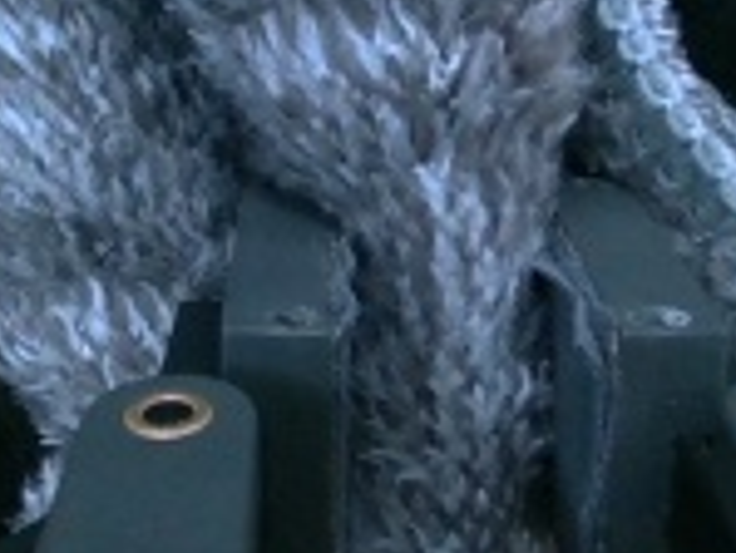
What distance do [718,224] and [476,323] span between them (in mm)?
26

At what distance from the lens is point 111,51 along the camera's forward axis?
0.091m

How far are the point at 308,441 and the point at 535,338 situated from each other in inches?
0.88

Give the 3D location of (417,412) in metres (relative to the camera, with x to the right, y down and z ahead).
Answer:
(0.004, 0.011, 0.087)

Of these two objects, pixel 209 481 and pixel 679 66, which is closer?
pixel 209 481

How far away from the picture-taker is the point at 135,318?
9.7 centimetres

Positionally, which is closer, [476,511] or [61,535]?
[61,535]

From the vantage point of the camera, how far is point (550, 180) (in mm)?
92

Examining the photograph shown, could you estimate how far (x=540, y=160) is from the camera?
0.090 m

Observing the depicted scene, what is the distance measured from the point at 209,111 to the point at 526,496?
0.043 meters

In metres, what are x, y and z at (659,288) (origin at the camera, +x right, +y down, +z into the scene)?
(0.022, 0.001, 0.082)

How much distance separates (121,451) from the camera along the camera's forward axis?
0.220 feet

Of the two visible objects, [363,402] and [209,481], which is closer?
[209,481]

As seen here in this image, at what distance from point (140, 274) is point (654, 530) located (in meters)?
0.048

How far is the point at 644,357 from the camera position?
77 millimetres

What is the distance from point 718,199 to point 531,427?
0.088ft

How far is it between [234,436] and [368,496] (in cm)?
2.3

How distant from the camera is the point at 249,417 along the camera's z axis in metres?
0.071

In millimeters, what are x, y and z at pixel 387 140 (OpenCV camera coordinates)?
(2, -11, 86)

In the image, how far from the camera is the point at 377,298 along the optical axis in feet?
0.290

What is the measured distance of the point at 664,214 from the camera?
0.099 m
